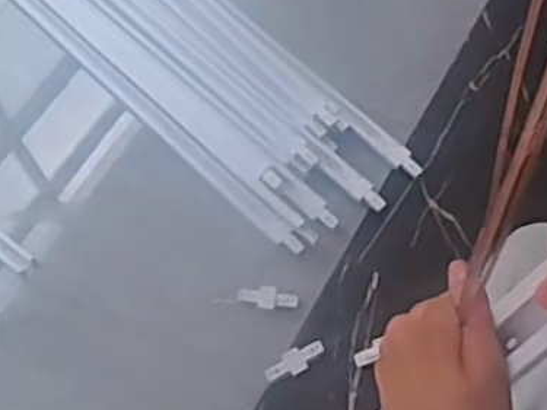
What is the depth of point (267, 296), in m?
1.227
